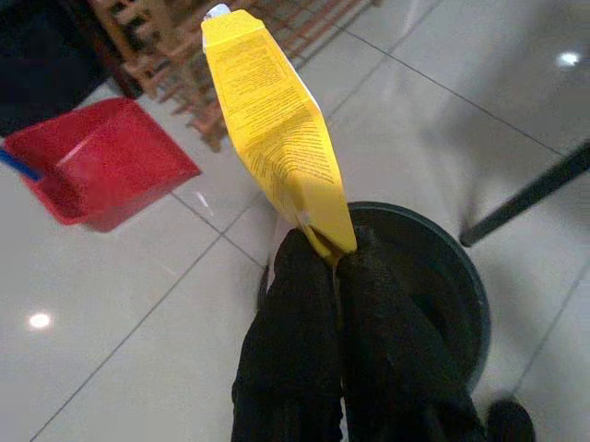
which farther the spot at (x=111, y=418) vs the yellow carton located at (x=272, y=128): the spot at (x=111, y=418)
nearer of the spot at (x=395, y=132) and the spot at (x=537, y=426): the spot at (x=537, y=426)
distance between the yellow carton located at (x=272, y=128) and the spot at (x=395, y=132): 68 centimeters
distance from the spot at (x=76, y=157) to the spot at (x=111, y=418): 50 centimeters
depth to the spot at (x=125, y=366): 63 centimeters
the spot at (x=438, y=190) distance to camera: 71 centimeters
the spot at (x=76, y=157) depth estimate: 76 centimeters
